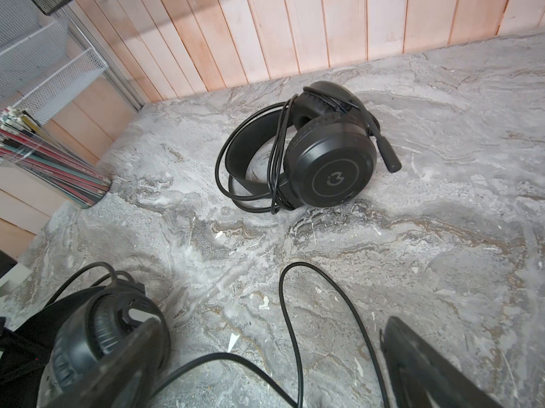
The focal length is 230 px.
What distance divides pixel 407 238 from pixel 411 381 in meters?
0.185

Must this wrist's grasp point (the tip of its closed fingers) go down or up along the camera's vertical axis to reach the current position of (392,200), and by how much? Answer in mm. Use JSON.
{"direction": "up", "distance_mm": 53}

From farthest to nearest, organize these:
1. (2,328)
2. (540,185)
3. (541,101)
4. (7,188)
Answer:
(7,188), (541,101), (2,328), (540,185)

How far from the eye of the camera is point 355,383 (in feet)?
0.632

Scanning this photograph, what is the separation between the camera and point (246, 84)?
54.8cm

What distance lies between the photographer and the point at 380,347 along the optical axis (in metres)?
0.200

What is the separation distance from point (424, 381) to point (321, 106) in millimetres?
236

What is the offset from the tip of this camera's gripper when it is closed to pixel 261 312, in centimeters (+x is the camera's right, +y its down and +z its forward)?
(-1.1, 6.1, 15.4)

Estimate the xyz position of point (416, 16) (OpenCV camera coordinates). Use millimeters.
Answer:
(251, -308, 397)

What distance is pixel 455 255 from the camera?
217mm

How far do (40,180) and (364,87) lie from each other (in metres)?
0.623

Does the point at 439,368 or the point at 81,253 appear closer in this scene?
the point at 439,368

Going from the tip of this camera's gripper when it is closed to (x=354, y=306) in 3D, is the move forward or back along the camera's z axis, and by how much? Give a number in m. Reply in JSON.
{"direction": "forward", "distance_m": 0.127}

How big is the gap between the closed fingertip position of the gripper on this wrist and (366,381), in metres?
0.152

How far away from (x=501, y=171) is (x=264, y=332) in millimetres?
295

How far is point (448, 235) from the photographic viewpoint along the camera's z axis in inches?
9.00

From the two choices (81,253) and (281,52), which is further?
(281,52)

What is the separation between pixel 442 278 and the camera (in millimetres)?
211

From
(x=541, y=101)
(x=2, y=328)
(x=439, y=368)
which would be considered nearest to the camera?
(x=439, y=368)

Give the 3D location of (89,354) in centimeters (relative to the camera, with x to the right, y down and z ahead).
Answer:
(-14.6, 11.2, 18.2)

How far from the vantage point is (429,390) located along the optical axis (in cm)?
7.1

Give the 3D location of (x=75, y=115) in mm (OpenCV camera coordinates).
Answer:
(-546, -232, 622)

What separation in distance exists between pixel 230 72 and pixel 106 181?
0.384 meters

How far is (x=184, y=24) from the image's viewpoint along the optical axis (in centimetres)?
52.6

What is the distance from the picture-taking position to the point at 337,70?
44.8 centimetres

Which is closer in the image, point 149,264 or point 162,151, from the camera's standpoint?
point 149,264

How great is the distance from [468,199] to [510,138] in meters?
0.094
